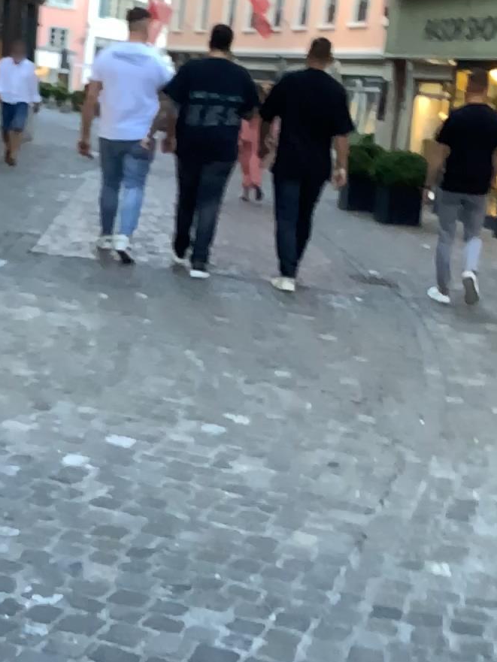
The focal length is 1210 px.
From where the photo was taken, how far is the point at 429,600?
3288 mm

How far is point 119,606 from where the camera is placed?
300 cm

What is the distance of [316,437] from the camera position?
479 centimetres

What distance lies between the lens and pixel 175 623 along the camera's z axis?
2959mm

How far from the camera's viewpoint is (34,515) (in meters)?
3.50

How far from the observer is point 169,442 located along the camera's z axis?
4417 mm
